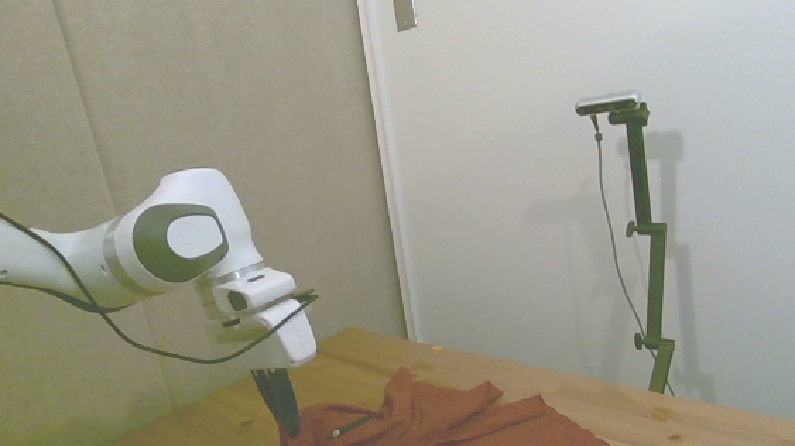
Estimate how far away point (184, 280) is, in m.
0.58
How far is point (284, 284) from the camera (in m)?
0.64
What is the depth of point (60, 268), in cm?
58.3
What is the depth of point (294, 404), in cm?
70.6
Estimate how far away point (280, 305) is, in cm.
62.9
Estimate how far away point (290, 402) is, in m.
0.70
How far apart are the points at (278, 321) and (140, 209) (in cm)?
18.2
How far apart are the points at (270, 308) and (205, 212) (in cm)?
12.6
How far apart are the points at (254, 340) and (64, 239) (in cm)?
22.9
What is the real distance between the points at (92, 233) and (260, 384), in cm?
26.3
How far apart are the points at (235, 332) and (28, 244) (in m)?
0.23
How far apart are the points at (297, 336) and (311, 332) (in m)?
0.02
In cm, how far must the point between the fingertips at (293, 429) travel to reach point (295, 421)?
1.6
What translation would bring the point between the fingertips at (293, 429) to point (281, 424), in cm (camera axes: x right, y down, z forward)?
-1.2, -1.0, -0.8
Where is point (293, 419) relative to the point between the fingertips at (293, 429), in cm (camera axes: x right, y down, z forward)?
0.3, -1.6, -1.0
